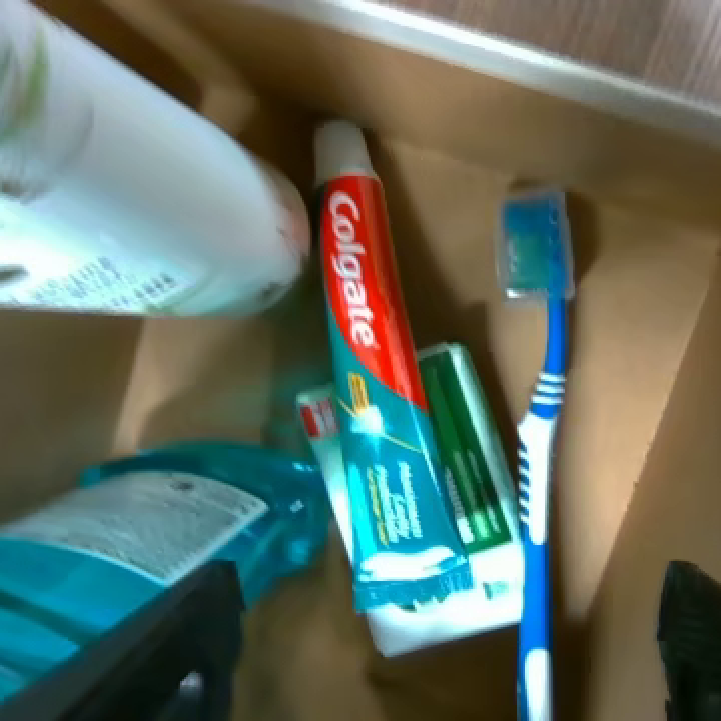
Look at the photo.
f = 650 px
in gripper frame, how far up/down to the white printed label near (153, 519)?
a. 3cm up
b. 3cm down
b

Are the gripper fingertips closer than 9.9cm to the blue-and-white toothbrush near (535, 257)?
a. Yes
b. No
b

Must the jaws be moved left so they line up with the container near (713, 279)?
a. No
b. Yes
a

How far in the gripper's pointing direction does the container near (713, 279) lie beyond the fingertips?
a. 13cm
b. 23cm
a

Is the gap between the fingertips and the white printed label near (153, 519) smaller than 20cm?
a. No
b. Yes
b

